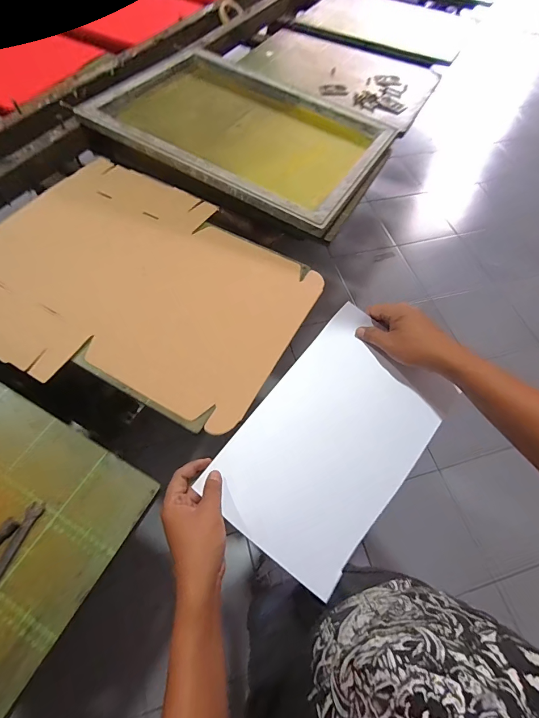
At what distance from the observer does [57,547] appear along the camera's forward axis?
1.523ft

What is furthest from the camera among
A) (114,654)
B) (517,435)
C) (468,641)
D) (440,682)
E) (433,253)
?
(433,253)

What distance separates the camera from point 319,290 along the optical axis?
0.689 m

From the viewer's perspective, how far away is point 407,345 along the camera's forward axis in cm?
44.8

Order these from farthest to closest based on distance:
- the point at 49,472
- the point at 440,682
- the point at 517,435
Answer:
the point at 49,472, the point at 517,435, the point at 440,682

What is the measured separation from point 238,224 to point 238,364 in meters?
0.788

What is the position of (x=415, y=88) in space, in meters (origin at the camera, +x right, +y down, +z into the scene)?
(0.447, -0.828, 1.099)

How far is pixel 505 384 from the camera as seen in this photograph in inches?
15.02

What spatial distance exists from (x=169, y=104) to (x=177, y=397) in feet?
2.513

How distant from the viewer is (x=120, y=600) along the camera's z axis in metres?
1.310

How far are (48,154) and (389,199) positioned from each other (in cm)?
214.4

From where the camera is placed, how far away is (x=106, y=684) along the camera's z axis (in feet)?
3.925

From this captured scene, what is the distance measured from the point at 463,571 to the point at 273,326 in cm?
125.8

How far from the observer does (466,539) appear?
1.323 meters

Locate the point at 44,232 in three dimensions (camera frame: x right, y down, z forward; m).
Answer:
(-0.452, -0.255, 0.722)

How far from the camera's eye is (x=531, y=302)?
1.790 m

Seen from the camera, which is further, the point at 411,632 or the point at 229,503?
the point at 229,503

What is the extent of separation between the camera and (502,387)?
1.257 feet

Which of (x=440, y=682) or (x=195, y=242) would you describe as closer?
(x=440, y=682)

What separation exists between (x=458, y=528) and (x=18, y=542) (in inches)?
55.46

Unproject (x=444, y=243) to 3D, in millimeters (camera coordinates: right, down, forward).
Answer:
(1025, -679, 2102)

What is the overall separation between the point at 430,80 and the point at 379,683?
4.806 feet

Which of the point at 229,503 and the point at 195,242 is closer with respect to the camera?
the point at 229,503
